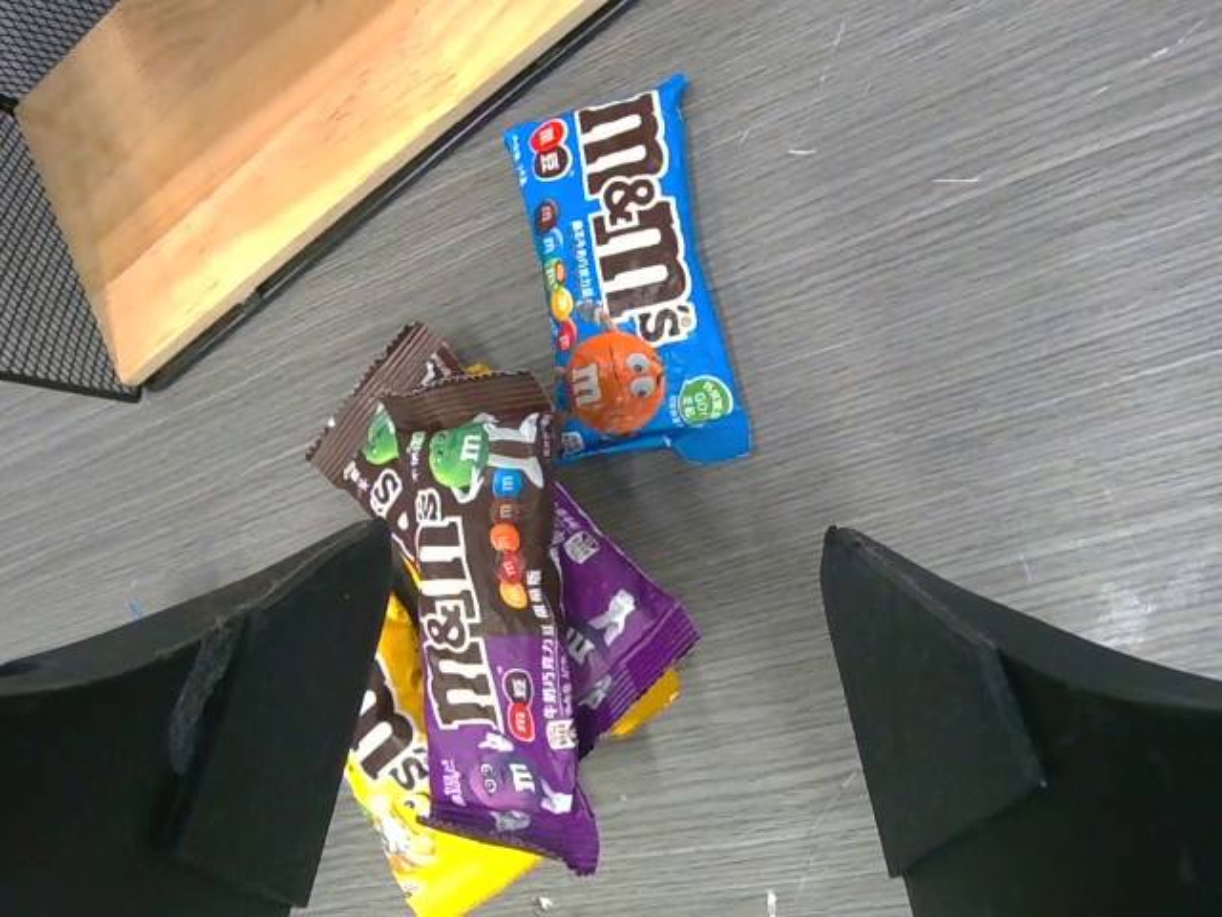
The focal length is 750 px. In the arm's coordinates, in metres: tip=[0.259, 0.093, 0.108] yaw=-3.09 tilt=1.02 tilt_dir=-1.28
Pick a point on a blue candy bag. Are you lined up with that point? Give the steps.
Blue candy bag: at (642, 363)
Spot straight below the gripper: (711, 542)
Offset right in the image ≈ -0.015 m
Offset up in the image ≈ 0.054 m
Image right, in the arm's axes = (cos(yaw), sin(yaw)) = (cos(-3.09), sin(-3.09)) = (-0.999, -0.052)
Image up, in the arm's axes = (-sin(yaw), cos(yaw)) = (0.052, -0.999)
Move = offset right · image right + offset up · image up = -0.015 · (-0.999, -0.052) + 0.054 · (0.052, -0.999) = (0.018, -0.053) m
Target = tip + move = (0.259, 0.093) + (0.018, -0.053) = (0.277, 0.040) m
Length of the move = √(0.018² + (-0.053)²) = 0.056 m
Lined up (within 0.02 m)? 0.056 ≥ 0.02, so no
